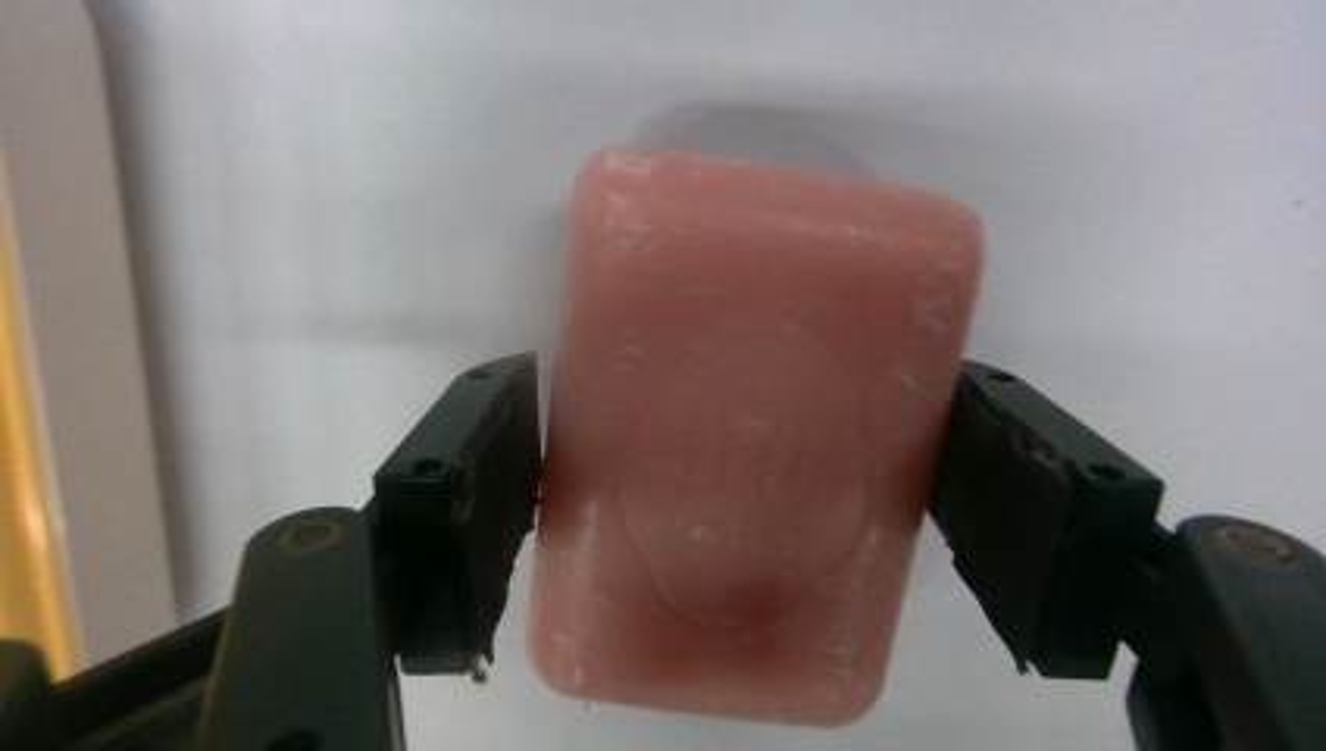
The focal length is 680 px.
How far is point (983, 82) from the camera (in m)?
0.105
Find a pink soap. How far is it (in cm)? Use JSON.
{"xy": [770, 283], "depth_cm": 7.4}
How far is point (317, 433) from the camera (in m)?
0.114
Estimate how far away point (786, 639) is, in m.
0.084
